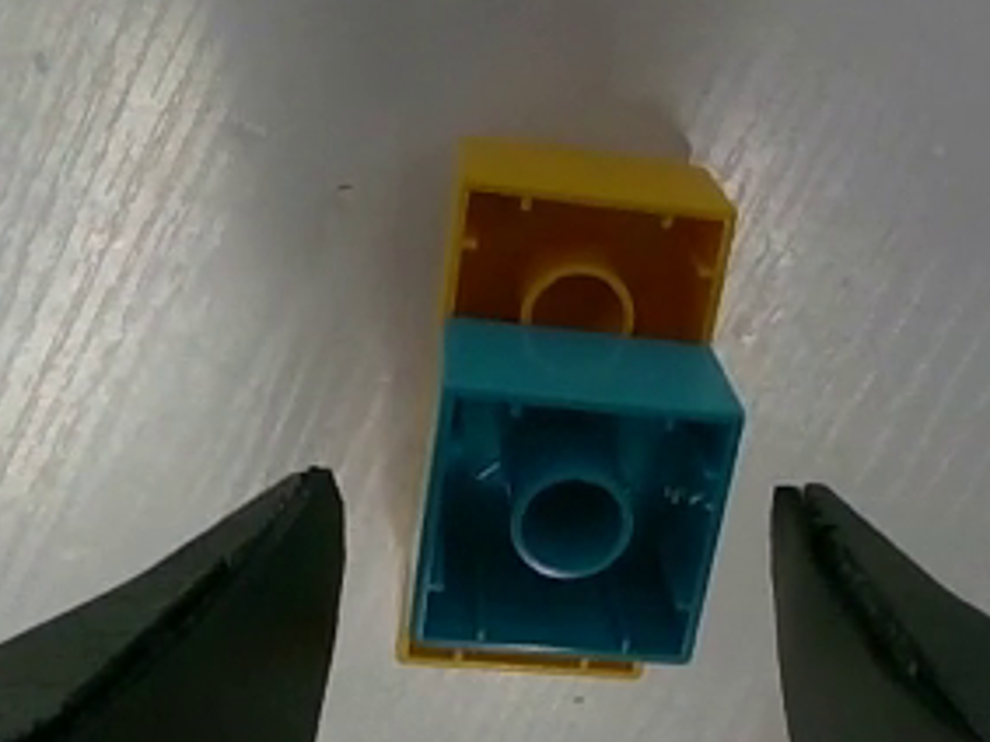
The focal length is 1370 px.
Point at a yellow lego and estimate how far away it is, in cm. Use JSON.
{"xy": [592, 243], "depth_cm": 15.1}
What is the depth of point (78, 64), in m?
0.159
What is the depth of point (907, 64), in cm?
17.1
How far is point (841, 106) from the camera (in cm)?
17.2
